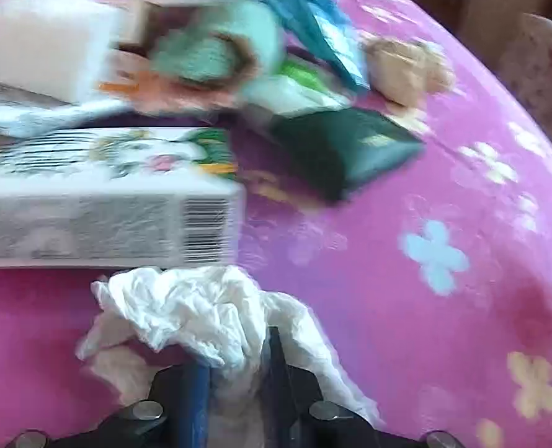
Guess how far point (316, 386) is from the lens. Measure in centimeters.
8.7 cm

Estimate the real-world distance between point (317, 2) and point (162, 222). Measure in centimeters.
16.0 cm

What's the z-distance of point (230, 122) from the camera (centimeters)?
20.2 cm

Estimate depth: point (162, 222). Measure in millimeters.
115 mm

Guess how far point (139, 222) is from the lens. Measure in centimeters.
11.3 cm

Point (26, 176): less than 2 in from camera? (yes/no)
no

